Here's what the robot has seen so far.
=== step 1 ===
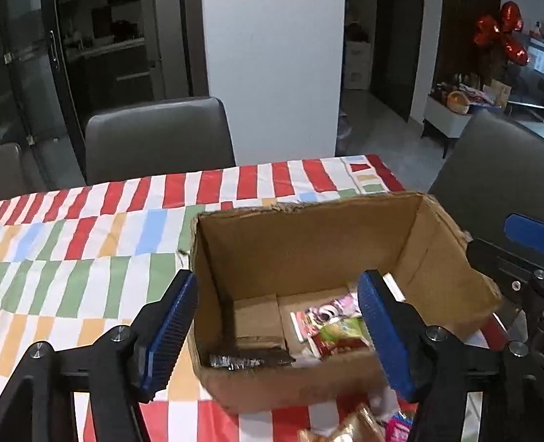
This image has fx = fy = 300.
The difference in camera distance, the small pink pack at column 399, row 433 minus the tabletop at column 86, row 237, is -24 cm.
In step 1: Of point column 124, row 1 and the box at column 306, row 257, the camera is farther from point column 124, row 1.
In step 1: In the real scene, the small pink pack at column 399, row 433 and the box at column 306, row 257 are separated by 21 cm, point to point.
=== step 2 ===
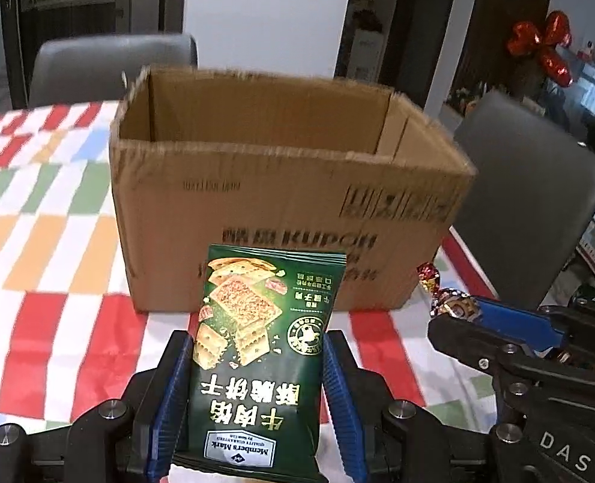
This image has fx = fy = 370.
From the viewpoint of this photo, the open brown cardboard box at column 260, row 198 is 21 cm away.
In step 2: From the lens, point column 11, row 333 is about 22 cm away.
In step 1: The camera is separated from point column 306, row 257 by 32 cm.
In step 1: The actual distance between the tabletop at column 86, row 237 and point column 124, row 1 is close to 339 cm.
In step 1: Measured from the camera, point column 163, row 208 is 51 cm away.
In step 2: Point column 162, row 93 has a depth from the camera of 29 cm.
